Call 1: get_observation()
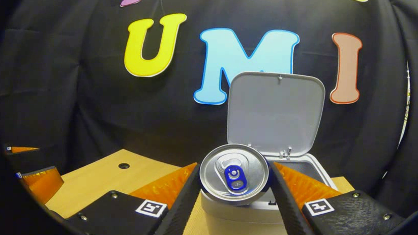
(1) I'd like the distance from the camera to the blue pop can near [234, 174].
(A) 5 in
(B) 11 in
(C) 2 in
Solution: (A)
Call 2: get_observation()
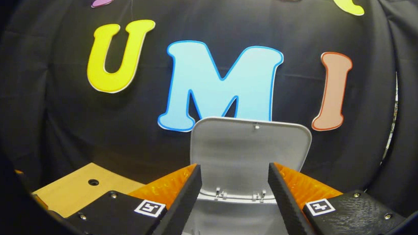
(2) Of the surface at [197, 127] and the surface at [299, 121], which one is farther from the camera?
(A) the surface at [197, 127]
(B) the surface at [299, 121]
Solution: (B)
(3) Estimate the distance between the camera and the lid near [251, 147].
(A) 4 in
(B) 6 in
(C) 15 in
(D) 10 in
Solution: (D)
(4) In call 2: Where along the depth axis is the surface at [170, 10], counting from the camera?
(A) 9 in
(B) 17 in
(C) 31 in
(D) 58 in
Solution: (B)
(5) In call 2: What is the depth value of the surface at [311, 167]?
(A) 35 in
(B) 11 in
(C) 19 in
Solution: (C)
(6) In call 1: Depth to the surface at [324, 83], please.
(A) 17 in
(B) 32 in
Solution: (A)
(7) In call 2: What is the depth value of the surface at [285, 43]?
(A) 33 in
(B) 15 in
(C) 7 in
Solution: (B)
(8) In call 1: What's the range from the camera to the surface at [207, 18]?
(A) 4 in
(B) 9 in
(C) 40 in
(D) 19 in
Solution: (D)
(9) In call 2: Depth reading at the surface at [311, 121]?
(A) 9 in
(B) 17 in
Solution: (B)
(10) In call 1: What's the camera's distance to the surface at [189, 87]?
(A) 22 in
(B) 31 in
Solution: (A)
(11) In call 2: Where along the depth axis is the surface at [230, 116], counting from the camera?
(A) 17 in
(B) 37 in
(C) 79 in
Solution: (A)
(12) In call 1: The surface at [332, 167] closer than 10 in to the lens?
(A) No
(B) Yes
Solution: (A)
